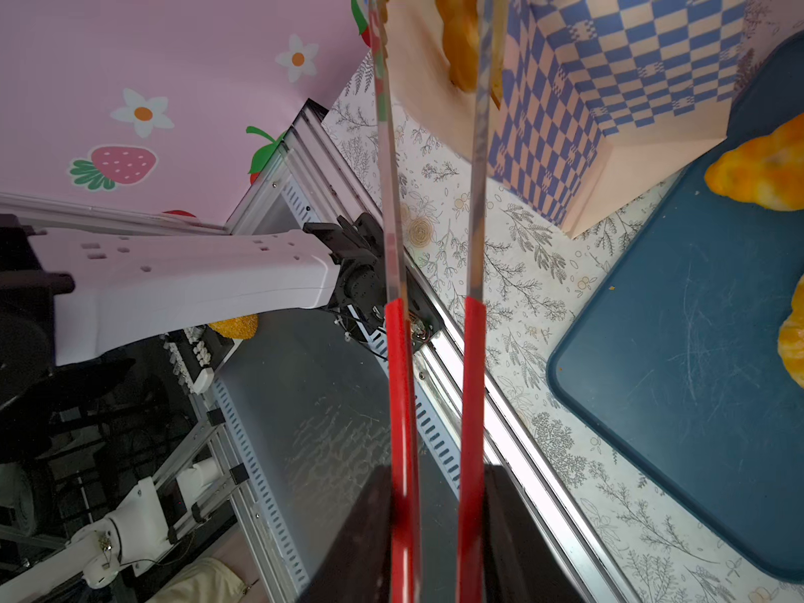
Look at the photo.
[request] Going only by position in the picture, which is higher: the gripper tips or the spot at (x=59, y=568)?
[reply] the gripper tips
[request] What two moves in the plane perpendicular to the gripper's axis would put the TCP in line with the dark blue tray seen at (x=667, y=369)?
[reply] right 23 cm, down 12 cm
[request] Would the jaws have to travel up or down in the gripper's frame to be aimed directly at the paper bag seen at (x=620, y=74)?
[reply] up
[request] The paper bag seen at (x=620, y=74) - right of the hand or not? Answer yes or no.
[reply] yes
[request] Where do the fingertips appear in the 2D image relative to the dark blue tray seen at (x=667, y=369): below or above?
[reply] below
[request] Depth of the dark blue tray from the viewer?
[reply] approximately 34 cm
